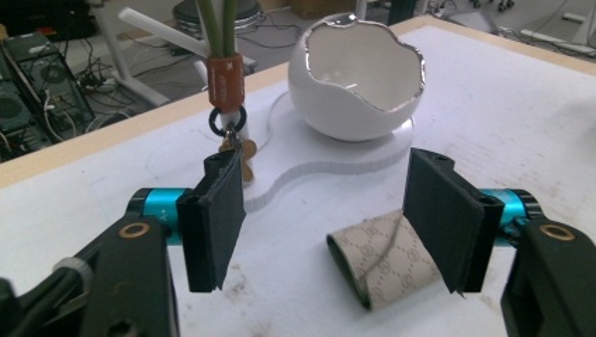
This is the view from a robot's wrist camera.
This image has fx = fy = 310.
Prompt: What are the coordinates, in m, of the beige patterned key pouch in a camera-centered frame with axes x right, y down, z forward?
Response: (0.057, 0.060, 0.208)

